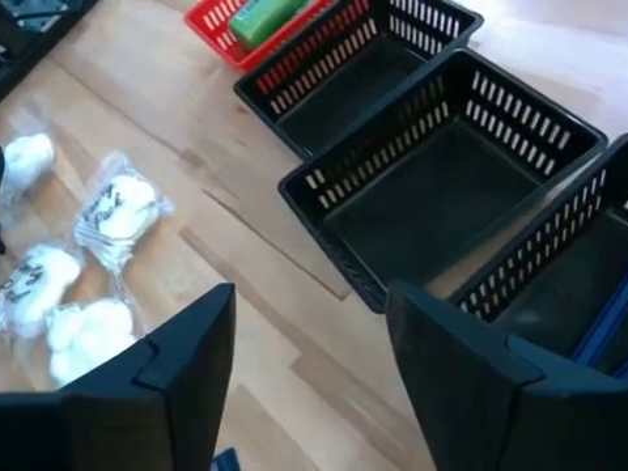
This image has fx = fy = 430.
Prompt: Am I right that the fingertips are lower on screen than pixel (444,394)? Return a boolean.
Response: False.

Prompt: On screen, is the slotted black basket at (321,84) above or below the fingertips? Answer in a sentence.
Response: In the photo, the slotted black basket at (321,84) is above the fingertips.

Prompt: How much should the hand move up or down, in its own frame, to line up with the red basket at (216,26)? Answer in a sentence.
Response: For the arm to point straight at the red basket at (216,26), its up/down shift in the tool frame is 9.9 cm up.

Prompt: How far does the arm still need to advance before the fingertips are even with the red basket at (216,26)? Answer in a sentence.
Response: The axial distance from the jaws to the red basket at (216,26) is 37.3 cm.

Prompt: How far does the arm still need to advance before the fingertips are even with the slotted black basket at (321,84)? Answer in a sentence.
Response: The axial distance from the jaws to the slotted black basket at (321,84) is 30.3 cm.

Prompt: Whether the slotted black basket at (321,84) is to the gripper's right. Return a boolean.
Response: True

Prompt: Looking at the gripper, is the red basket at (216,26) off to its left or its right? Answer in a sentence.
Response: The lateral correction needed for the red basket at (216,26) is to the left.

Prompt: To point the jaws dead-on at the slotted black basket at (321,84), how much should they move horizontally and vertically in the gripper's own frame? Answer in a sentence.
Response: To center the slotted black basket at (321,84) on the tool axis, the gripper moves 2.5 cm to the right and 4.6 cm up.

